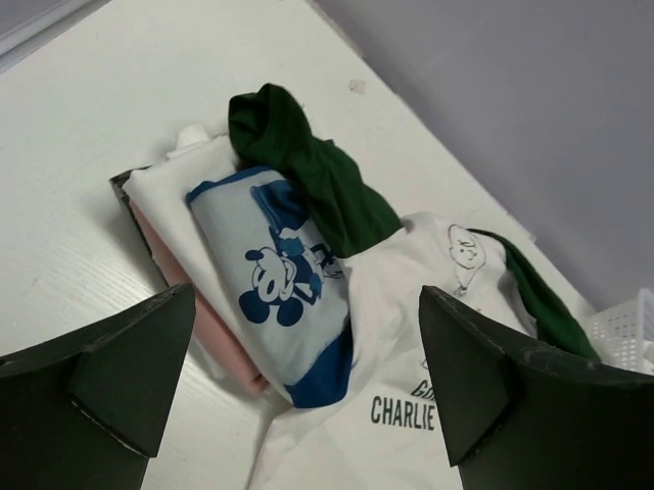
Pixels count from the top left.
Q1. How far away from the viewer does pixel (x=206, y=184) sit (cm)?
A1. 31.9 centimeters

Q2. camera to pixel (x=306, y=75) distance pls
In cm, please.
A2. 53.3 centimeters

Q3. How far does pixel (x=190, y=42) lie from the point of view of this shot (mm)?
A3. 451 millimeters

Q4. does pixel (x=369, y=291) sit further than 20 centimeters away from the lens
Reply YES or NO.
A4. YES

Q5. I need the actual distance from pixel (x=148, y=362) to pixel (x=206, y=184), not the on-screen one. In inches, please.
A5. 9.0 inches

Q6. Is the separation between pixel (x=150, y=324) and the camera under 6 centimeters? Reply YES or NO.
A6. NO

